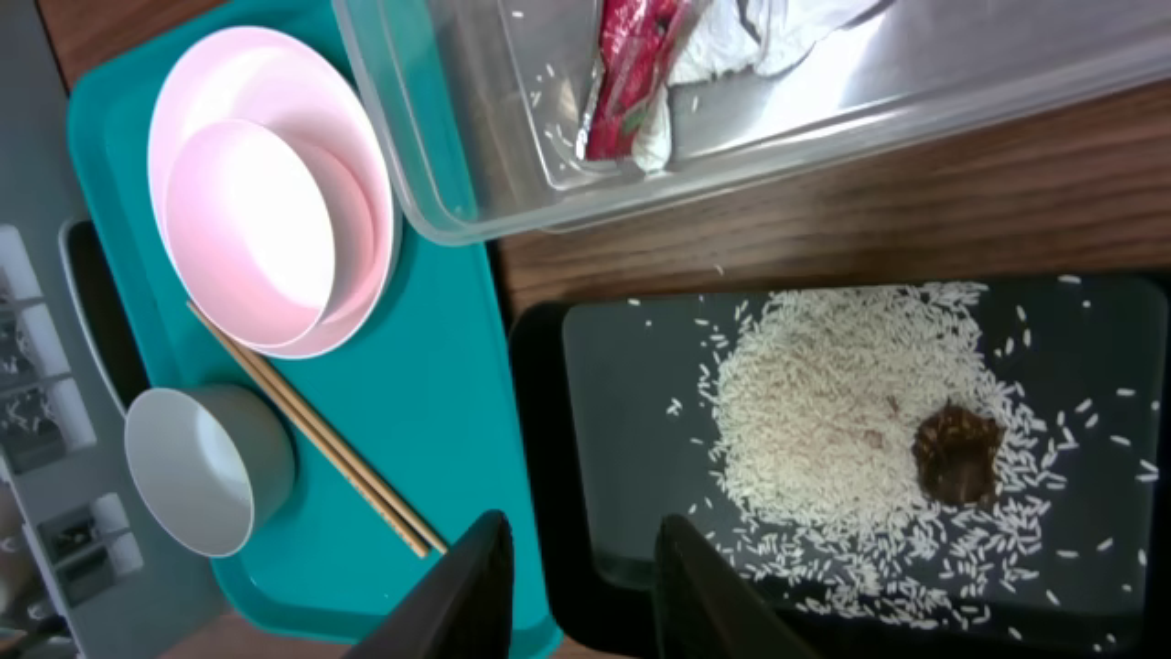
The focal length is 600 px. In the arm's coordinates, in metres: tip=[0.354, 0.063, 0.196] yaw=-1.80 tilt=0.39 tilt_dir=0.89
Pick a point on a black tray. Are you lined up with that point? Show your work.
Black tray: pixel (595, 550)
Going straight down, the gripper lands at: (731, 298)
Offset right in the picture ≈ -0.065 m
Offset up in the picture ≈ -0.151 m
Picture right, in the arm's axes = (cos(yaw), sin(yaw)) = (cos(-1.80), sin(-1.80)) = (-0.227, -0.974)
Picture up, in the arm's axes = (-sin(yaw), cos(yaw)) = (0.974, -0.227)
Move = offset right × picture right + offset up × picture up = -0.065 × (-0.227, -0.974) + (-0.151) × (0.974, -0.227) = (-0.132, 0.098) m
Target = tip + move = (0.354, 0.063) + (-0.132, 0.098) = (0.222, 0.161) m
Distance to move = √((-0.132)² + 0.098²) = 0.164 m
Lined up (within 0.02 m)? 0.164 ≥ 0.02, so no
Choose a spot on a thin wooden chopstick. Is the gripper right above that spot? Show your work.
Thin wooden chopstick: pixel (332, 445)
Going straight down, the gripper lands at: (731, 298)
Offset right in the picture ≈ -0.249 m
Offset up in the picture ≈ -0.118 m
Picture right, in the arm's axes = (cos(yaw), sin(yaw)) = (cos(-1.80), sin(-1.80)) = (-0.227, -0.974)
Picture up, in the arm's axes = (-sin(yaw), cos(yaw)) = (0.974, -0.227)
Move = offset right × picture right + offset up × picture up = -0.249 × (-0.227, -0.974) + (-0.118) × (0.974, -0.227) = (-0.058, 0.269) m
Target = tip + move = (0.354, 0.063) + (-0.058, 0.269) = (0.296, 0.332) m
Distance to move = √((-0.058)² + 0.269²) = 0.275 m
Lined up (within 0.02 m)? 0.275 ≥ 0.02, so no
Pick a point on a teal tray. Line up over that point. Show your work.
Teal tray: pixel (408, 387)
Going straight down, the gripper lands at: (731, 298)
Offset right in the picture ≈ -0.186 m
Offset up in the picture ≈ -0.069 m
Picture right, in the arm's axes = (cos(yaw), sin(yaw)) = (cos(-1.80), sin(-1.80)) = (-0.227, -0.974)
Picture up, in the arm's axes = (-sin(yaw), cos(yaw)) = (0.974, -0.227)
Move = offset right × picture right + offset up × picture up = -0.186 × (-0.227, -0.974) + (-0.069) × (0.974, -0.227) = (-0.025, 0.197) m
Target = tip + move = (0.354, 0.063) + (-0.025, 0.197) = (0.329, 0.260) m
Distance to move = √((-0.025)² + 0.197²) = 0.199 m
Lined up before moving (within 0.02 m)? 0.199 ≥ 0.02, so no
